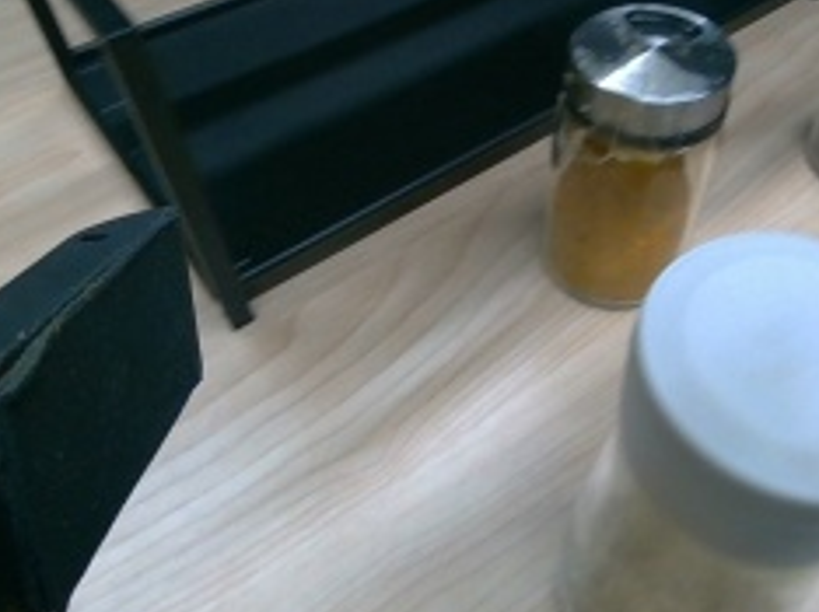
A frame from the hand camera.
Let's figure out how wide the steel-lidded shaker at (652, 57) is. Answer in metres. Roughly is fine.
My estimate is 0.05 m.
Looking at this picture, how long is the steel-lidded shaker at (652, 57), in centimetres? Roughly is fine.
Looks like 11 cm.
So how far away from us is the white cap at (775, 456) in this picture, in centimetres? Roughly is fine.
12 cm.
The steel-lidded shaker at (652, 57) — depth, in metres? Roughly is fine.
The depth is 0.24 m.
